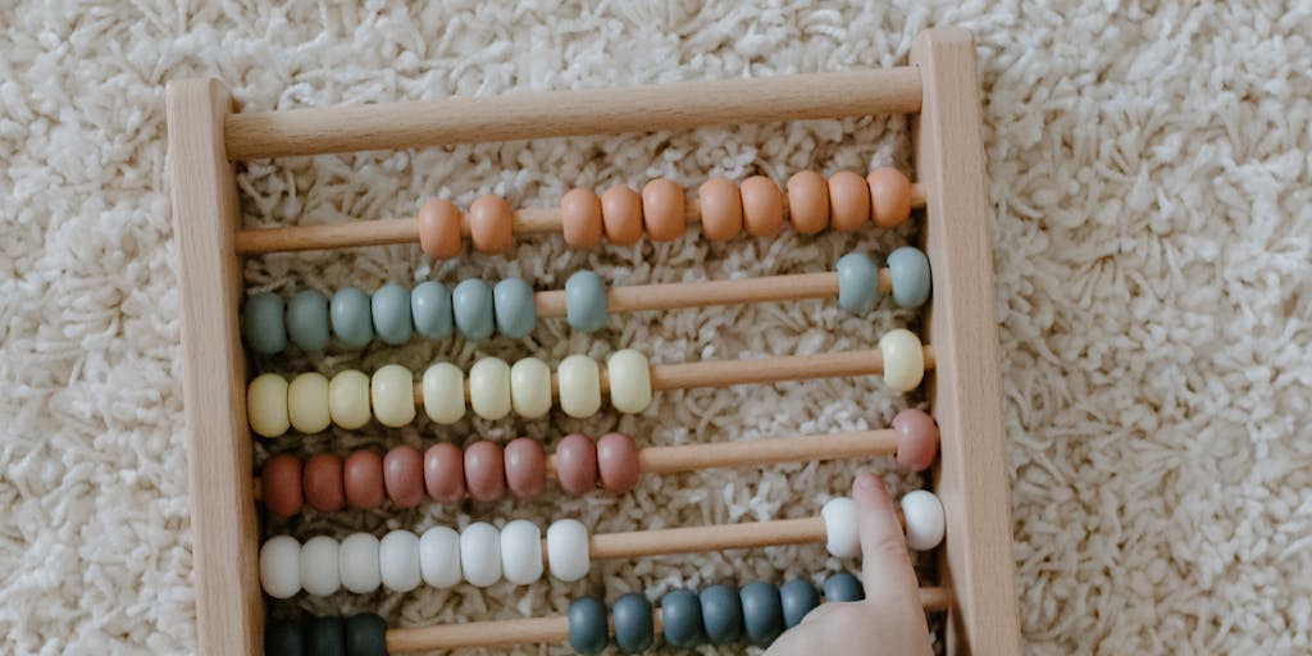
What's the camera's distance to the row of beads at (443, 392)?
Approx. 654 millimeters
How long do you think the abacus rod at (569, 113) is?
Approx. 221 millimeters
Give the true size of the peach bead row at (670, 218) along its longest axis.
Approx. 159 millimeters
